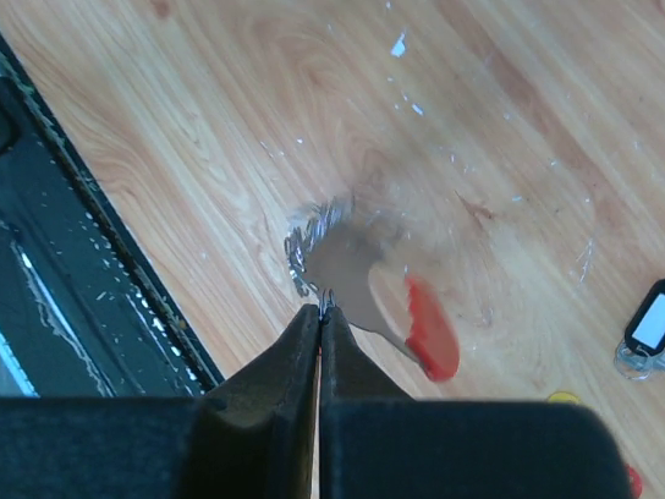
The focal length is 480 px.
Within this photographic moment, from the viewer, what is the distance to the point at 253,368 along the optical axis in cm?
9.4

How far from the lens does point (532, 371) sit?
28.4 cm

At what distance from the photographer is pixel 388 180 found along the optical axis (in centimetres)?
30.4

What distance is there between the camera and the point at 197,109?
334 millimetres

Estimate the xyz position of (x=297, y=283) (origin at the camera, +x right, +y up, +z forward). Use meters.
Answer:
(-0.023, -0.022, 0.318)

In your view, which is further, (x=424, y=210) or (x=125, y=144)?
(x=125, y=144)

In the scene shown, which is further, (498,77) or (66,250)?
(66,250)

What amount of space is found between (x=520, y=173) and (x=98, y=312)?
30.9cm

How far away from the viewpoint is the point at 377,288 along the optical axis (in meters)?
0.31

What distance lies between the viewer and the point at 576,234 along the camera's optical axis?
278 mm

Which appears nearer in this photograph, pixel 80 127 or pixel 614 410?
pixel 614 410

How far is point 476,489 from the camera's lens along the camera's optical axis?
0.03m

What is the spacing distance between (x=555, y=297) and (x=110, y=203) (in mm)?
311

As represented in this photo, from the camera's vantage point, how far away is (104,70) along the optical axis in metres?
0.35

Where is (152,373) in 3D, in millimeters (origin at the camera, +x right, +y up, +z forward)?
(-130, -90, 343)

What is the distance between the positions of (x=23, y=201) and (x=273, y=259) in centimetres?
20.6

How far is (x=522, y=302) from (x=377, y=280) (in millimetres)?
90

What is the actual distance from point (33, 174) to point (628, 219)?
0.41 meters

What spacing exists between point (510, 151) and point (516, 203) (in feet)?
0.11

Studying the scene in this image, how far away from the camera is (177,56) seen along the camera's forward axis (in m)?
0.34

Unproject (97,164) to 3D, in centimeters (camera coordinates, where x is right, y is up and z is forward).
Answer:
(-17.3, 6.3, 35.3)
